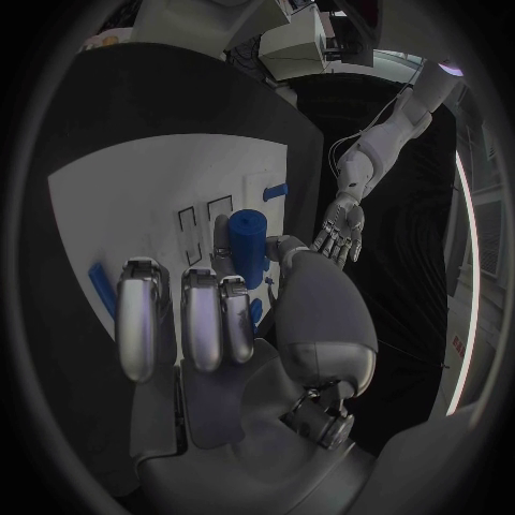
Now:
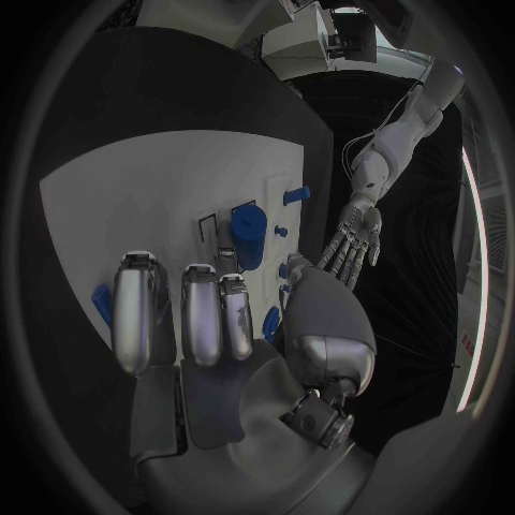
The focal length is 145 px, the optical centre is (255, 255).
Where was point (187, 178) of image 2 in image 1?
[170, 175]
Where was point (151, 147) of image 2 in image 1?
[140, 149]
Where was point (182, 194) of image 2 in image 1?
[166, 189]
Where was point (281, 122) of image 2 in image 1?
[263, 123]
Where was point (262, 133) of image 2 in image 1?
[242, 134]
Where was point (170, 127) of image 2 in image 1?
[156, 131]
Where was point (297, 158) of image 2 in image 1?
[280, 157]
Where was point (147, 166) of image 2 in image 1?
[136, 165]
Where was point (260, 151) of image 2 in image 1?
[240, 151]
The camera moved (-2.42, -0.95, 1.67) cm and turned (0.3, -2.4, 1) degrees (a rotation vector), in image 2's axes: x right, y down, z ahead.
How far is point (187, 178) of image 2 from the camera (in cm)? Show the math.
Match in image 1: (170, 175)
Lens distortion: too large to triangulate
Estimated depth ≈ 11.9 cm
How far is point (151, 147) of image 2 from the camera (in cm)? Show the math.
Match in image 1: (140, 149)
Lens distortion: too large to triangulate
Estimated depth ≈ 8.7 cm
